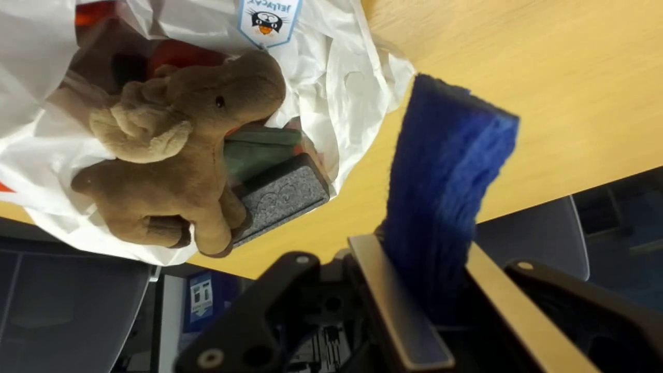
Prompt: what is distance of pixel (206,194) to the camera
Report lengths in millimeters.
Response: 273 mm.

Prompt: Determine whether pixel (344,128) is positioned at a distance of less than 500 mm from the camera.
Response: Yep.

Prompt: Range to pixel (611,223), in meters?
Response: 2.96 m.

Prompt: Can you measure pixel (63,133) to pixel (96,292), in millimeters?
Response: 660 mm.

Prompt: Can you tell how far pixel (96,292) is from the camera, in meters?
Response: 0.75 m.

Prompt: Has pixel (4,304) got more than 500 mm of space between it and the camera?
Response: Yep.

